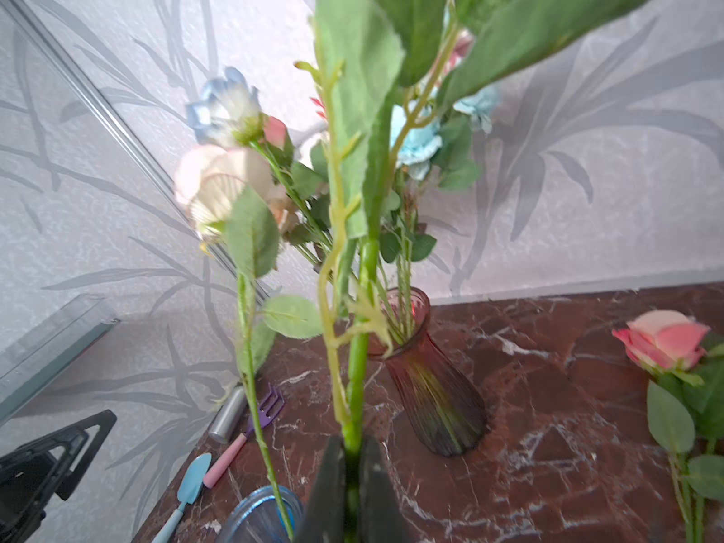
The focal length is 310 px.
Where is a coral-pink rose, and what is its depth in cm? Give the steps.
Position in the image: (661, 338)
Edge pixels: (660, 310), (660, 370)
Size in pixels = 370 − 310 = 60 px
True size ≈ 6.5 cm
Distance from the camera = focal length × true size / size in pixels = 310 × 6.5 / 60 = 33.6 cm
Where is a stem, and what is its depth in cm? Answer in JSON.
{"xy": [245, 308], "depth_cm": 22.6}
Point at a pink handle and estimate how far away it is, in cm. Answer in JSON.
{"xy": [227, 457], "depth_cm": 62.3}
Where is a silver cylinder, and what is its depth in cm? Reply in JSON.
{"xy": [224, 423], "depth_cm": 67.9}
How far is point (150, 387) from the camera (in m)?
0.738
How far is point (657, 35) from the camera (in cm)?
32.1
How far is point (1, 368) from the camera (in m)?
0.557
